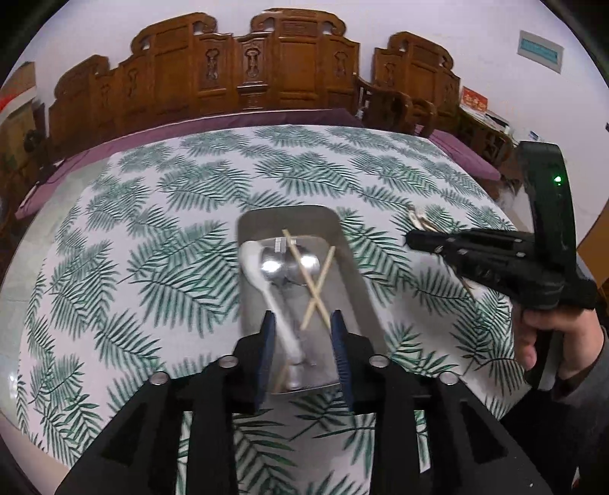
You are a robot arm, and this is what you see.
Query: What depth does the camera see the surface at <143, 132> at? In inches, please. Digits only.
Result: 35.7
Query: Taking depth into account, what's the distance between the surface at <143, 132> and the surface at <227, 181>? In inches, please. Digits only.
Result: 40.8
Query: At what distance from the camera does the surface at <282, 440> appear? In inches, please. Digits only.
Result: 6.6
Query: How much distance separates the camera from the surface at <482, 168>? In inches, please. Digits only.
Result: 35.2
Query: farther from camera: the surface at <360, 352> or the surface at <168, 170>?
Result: surface at <168, 170>
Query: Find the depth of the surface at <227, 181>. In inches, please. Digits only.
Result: 16.1
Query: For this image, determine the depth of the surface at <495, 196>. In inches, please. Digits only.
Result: 40.7
